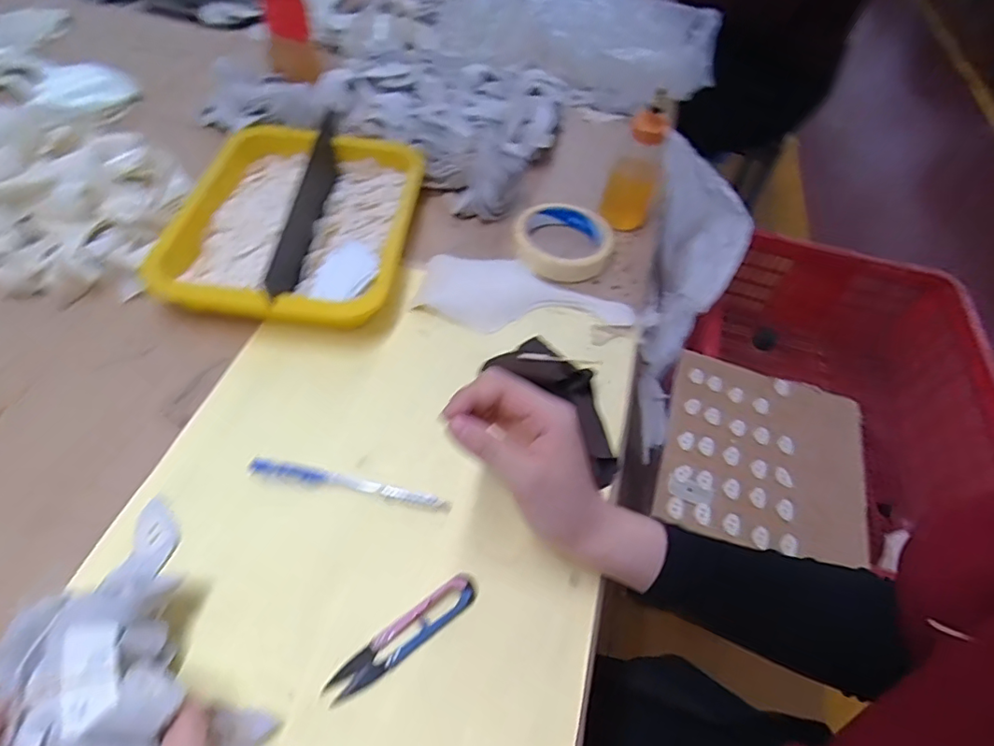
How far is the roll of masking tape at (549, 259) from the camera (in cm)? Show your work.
Endpoints: (514, 241), (614, 241)
Physical size ≈ 10.1 cm
Size in the image = 614 − 514 = 100 px
Focal length ≈ 550 px
Depth = focal length × physical size / size in the image = 550 × 10.1 / 100 = 55.5 cm
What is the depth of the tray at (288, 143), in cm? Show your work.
Endpoints: (139, 268), (400, 268)
Physical size ≈ 23.9 cm
Size in the image = 400 − 139 = 261 px
Depth = focal length × physical size / size in the image = 550 × 23.9 / 261 = 50.4 cm
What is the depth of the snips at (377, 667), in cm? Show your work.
Endpoints: (324, 693), (469, 575)
Physical size ≈ 11.3 cm
Size in the image = √((469 − 324)² + (693 − 575)²) = 187 px
Depth = focal length × physical size / size in the image = 550 × 11.3 / 187 = 33.2 cm
